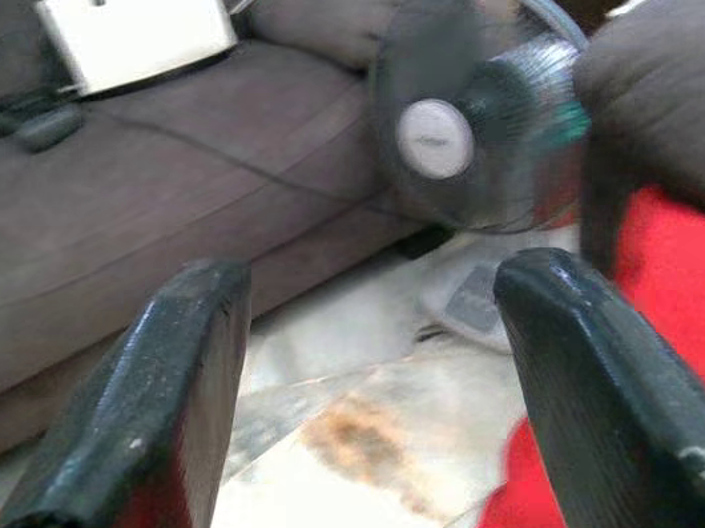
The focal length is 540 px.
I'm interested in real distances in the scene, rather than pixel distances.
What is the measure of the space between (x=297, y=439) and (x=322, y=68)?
595 millimetres

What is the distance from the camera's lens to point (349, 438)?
837 mm

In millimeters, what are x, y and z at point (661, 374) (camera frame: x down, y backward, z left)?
(13, -63, -36)

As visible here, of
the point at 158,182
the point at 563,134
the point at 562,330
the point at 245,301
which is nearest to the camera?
the point at 562,330

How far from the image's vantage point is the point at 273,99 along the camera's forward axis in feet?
2.680

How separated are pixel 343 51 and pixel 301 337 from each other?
1.671 ft

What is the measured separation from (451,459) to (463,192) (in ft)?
1.267

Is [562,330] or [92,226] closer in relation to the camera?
[562,330]

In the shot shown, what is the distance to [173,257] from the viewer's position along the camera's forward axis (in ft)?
2.536

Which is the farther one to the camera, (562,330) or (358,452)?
(358,452)

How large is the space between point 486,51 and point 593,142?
196 mm

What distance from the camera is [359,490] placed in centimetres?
77.4

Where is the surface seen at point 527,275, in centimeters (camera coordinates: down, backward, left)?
(0.2, -9.3, -3.0)

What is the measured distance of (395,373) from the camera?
91.3 centimetres

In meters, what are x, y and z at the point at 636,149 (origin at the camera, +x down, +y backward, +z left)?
(-0.094, -0.438, -0.232)

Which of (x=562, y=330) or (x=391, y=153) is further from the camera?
(x=391, y=153)

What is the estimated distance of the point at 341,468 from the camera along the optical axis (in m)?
0.803

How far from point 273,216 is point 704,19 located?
58.4 cm

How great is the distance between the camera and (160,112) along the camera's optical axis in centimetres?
80.9

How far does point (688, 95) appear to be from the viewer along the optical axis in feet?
1.274

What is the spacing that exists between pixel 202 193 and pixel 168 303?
0.724m

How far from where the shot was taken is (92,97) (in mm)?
902

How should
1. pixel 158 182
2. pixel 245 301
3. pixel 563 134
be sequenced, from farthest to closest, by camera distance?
pixel 158 182, pixel 563 134, pixel 245 301
